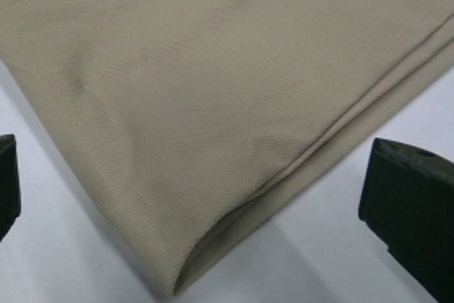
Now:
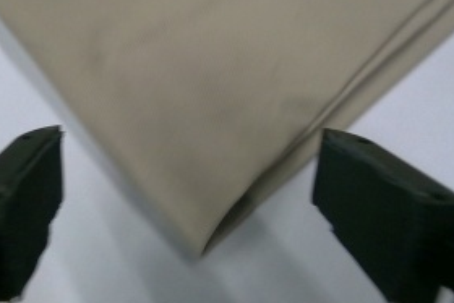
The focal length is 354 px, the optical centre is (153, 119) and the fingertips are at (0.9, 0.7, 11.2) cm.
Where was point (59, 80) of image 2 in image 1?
[39, 100]
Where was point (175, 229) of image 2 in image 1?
[143, 264]
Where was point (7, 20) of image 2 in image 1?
out of view
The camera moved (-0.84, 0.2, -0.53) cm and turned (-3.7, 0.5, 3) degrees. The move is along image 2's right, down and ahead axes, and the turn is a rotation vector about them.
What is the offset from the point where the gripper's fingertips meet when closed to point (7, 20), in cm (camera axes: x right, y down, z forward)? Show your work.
Match in image 1: out of view, so can't triangulate
Depth ≈ 17.5 cm
Right of the camera = (x − centre x) × depth / focal length = (7 − 153) × 17.5 / 354 = -7.2 cm
Down from the camera = (y − centre y) × depth / focal length = (20 − 119) × 17.5 / 354 = -4.9 cm
From the fingertips = (right, down, depth) − fingertips = (-7.2, -4.9, 17.5) − (0.9, 0.7, 11.2) = (-8.1, -5.6, 6.3) cm
Would the fingertips close on that exact spot? no
